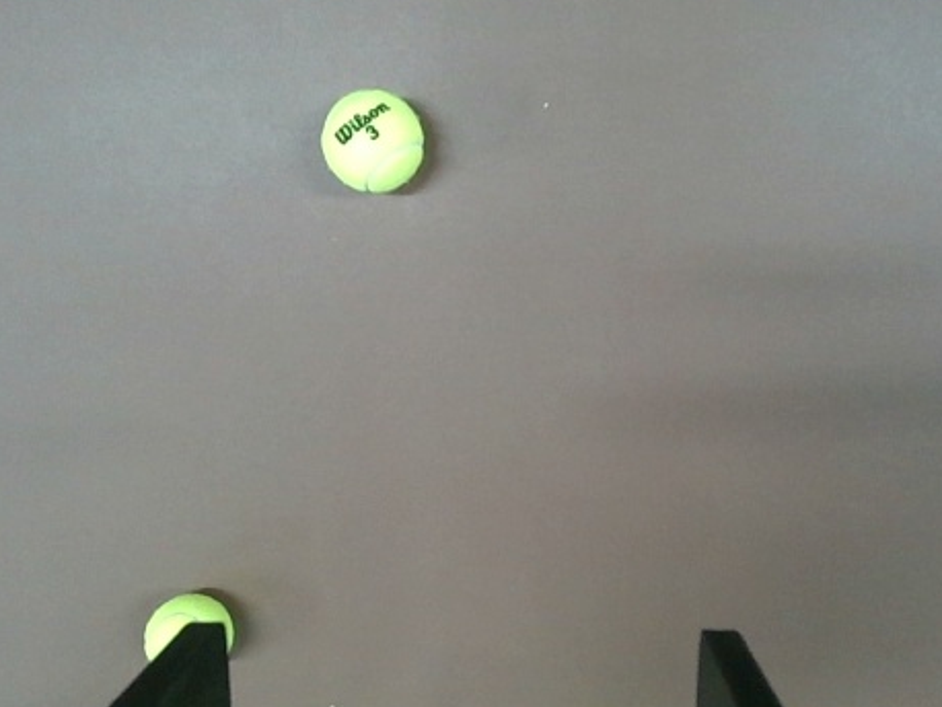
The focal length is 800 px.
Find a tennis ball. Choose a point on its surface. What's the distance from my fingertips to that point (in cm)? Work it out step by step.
Where the fingertips would meet: at (464, 673), depth ≈ 16.4 cm
Tennis ball: at (373, 142), depth ≈ 52.1 cm
Ahead = object depth - fingertip depth = 52.1 - 16.4 = 35.7 cm
Right of the fingertips ≈ -8.2 cm
Down from the fingertips ≈ -21.3 cm
Distance = √(ahead² + right² + down²) = √(35.7² + (-8.2)² + (-21.3)²) = 42.4 cm
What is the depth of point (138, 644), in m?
0.680
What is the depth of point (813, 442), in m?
0.625
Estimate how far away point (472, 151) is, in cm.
57.9
